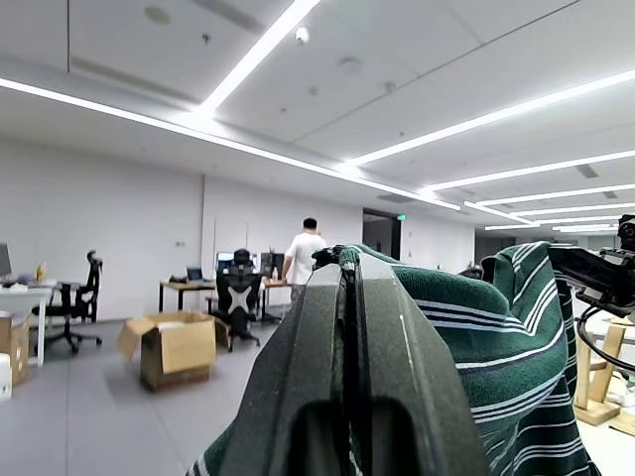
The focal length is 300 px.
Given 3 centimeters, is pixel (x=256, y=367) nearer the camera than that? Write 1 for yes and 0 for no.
0
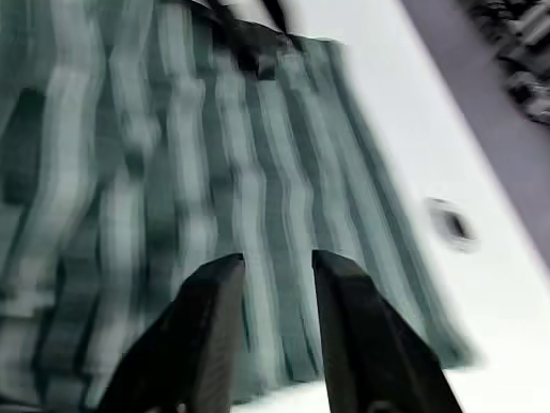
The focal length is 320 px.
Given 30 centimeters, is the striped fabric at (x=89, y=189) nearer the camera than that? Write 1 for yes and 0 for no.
1
